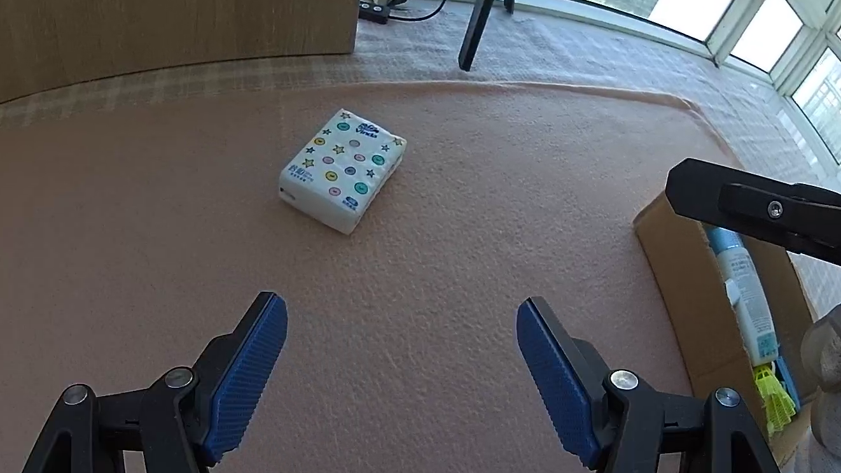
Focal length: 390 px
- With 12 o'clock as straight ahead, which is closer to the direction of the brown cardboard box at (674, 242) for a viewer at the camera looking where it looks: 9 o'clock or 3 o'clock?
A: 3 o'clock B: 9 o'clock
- A
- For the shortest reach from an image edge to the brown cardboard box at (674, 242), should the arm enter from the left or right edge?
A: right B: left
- A
